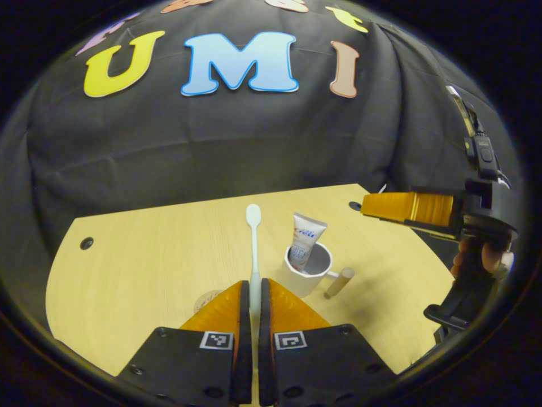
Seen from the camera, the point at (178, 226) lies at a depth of 435 millimeters.
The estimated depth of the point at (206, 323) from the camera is 69 millimeters.
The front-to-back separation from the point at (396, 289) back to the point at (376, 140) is 346 millimeters.
